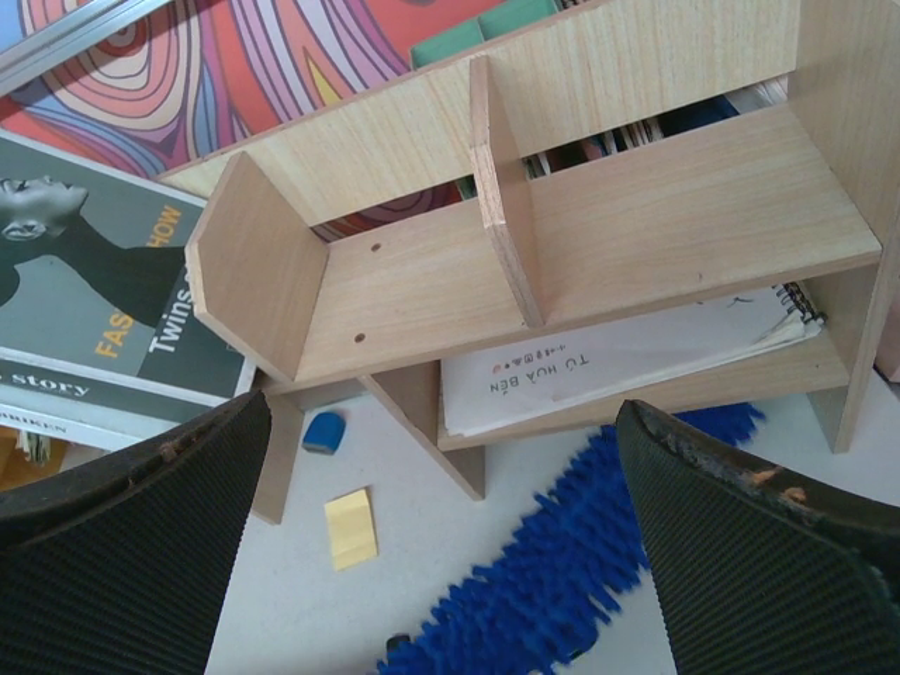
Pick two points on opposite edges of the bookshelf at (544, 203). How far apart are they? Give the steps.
Physical size: about 28.1 cm
Edge pixels: (523, 30), (573, 427)
Size in pixels = sqrt((573 - 523)^2 + (427 - 30)^2) = 400 px
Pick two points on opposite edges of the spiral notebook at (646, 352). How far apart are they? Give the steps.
Physical size: about 29.1 cm
Edge pixels: (444, 400), (816, 312)
Size in pixels = sqrt((816 - 444)^2 + (400 - 312)^2) = 382 px
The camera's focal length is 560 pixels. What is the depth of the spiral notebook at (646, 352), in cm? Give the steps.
Distance from the camera = focal length * physical size / size in pixels = 560 * 29.1 / 382 = 42.7 cm
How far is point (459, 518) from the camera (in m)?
0.566
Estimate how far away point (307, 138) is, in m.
0.397
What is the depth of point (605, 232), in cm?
36.8
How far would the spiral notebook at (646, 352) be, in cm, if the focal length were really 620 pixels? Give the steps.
Distance from the camera = focal length * physical size / size in pixels = 620 * 29.1 / 382 = 47.2 cm
